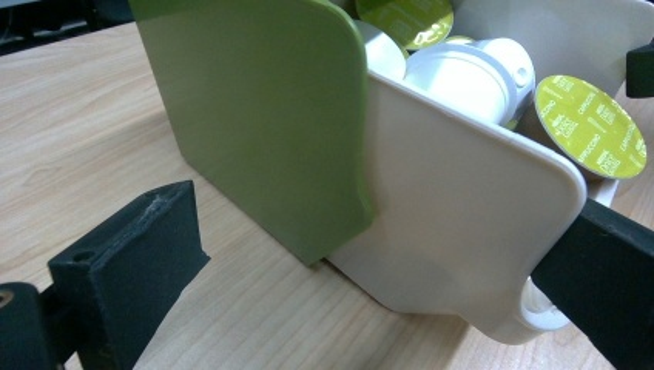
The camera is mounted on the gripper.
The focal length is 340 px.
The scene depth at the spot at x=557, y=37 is 15.8 cm.
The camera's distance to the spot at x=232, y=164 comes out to 16.8 cm.
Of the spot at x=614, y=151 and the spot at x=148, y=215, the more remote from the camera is the spot at x=614, y=151.
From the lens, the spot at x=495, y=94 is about 14.1 cm away.
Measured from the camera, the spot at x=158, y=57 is 16.4 cm away.
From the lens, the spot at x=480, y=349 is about 15.1 cm away.
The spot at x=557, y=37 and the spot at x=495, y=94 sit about 5.3 cm from each other.
